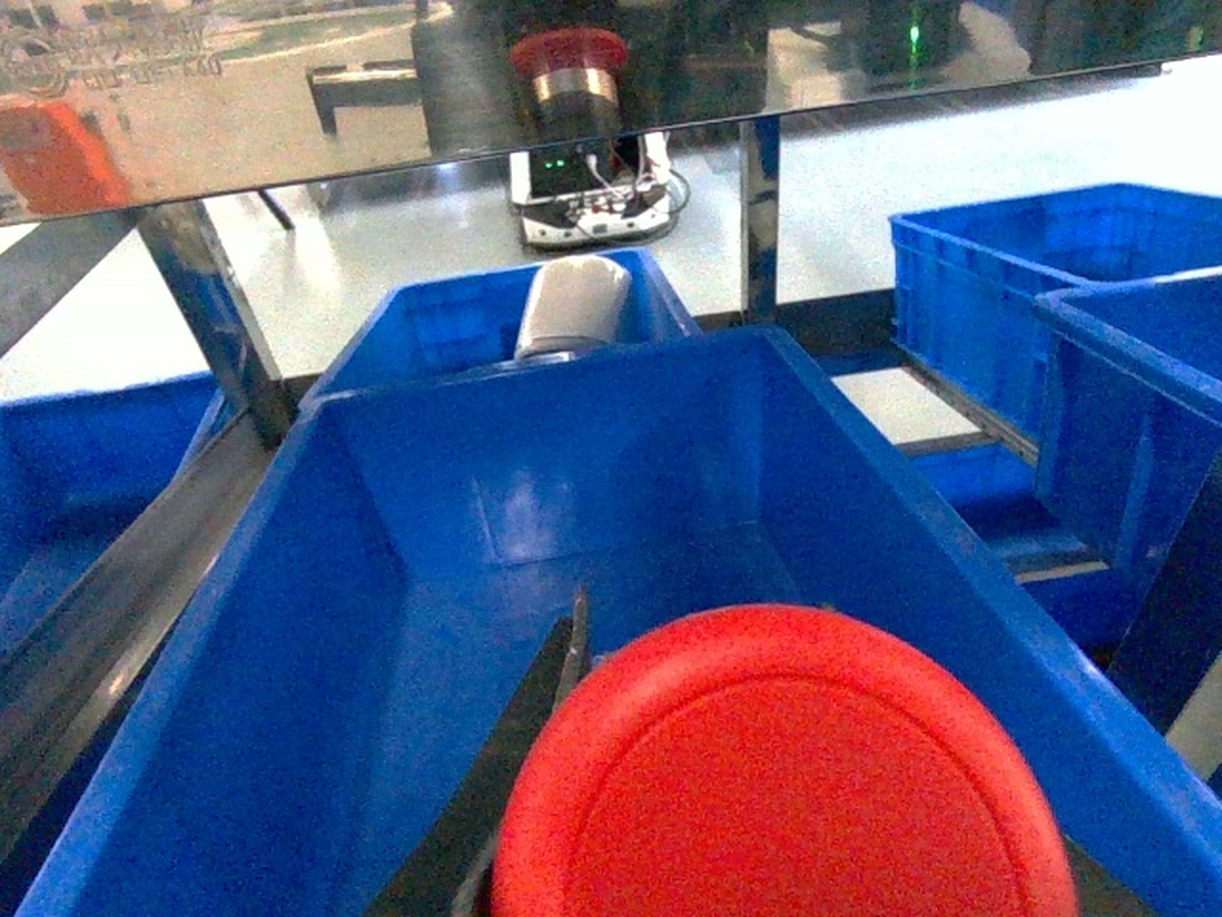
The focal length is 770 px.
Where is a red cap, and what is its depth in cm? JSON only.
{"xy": [785, 772], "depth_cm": 6.0}
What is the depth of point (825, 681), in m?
0.064
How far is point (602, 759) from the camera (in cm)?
6.7
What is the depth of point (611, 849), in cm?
6.0
